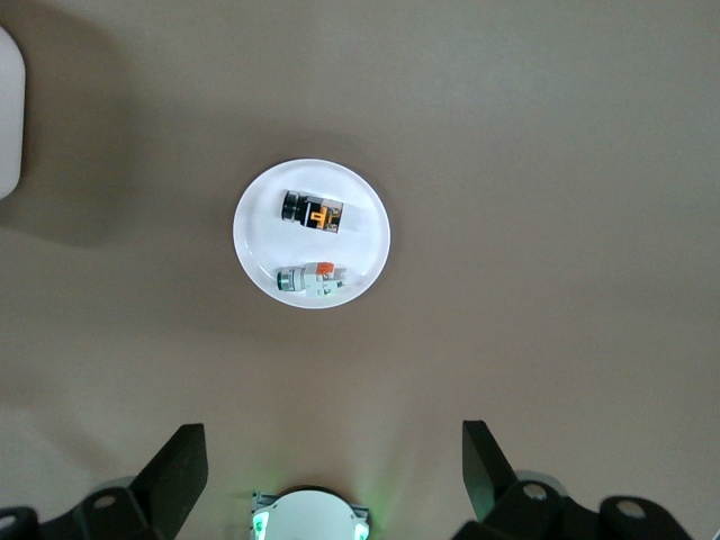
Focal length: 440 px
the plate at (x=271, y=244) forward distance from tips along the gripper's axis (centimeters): 37.7
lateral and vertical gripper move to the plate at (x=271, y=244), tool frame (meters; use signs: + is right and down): [-0.097, -0.050]
